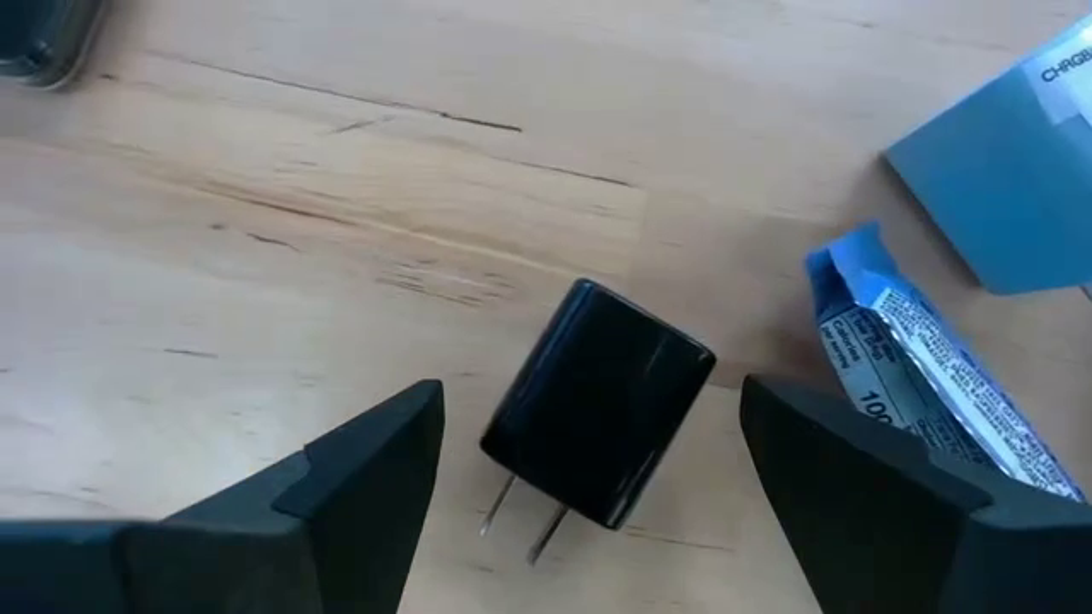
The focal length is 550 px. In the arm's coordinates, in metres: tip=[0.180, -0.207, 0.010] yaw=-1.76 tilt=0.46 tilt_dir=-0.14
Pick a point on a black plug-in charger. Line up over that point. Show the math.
Black plug-in charger: pixel (598, 405)
Going straight down, the gripper lands at: (601, 402)
Gap right in the picture ≈ -0.001 m
Gap up in the picture ≈ 0.000 m
Picture right, in the arm's axes = (cos(yaw), sin(yaw)) = (cos(-1.76), sin(-1.76)) = (-0.188, -0.982)
Picture up, in the arm's axes = (-sin(yaw), cos(yaw)) = (0.982, -0.188)
Move = gap right × picture right + gap up × picture up = -0.001 × (-0.188, -0.982) + 0.000 × (0.982, -0.188) = (0.000, 0.001) m
Target = tip + move = (0.180, -0.207) + (0.000, 0.001) = (0.180, -0.206) m
Distance to move = √(0.000² + 0.001²) = 0.001 m
Lined up already (within 0.02 m)? 0.001 < 0.02, so yes
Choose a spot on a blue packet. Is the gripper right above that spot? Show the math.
Blue packet: pixel (913, 369)
Going straight down, the gripper lands at: (601, 402)
Gap right in the picture ≈ 0.062 m
Gap up in the picture ≈ 0.007 m
Picture right, in the arm's axes = (cos(yaw), sin(yaw)) = (cos(-1.76), sin(-1.76)) = (-0.188, -0.982)
Picture up, in the arm's axes = (-sin(yaw), cos(yaw)) = (0.982, -0.188)
Move = gap right × picture right + gap up × picture up = 0.062 × (-0.188, -0.982) + 0.007 × (0.982, -0.188) = (-0.005, -0.062) m
Target = tip + move = (0.180, -0.207) + (-0.005, -0.062) = (0.175, -0.269) m
Distance to move = √((-0.005)² + (-0.062)²) = 0.062 m
Lined up (within 0.02 m)? 0.062 ≥ 0.02, so no
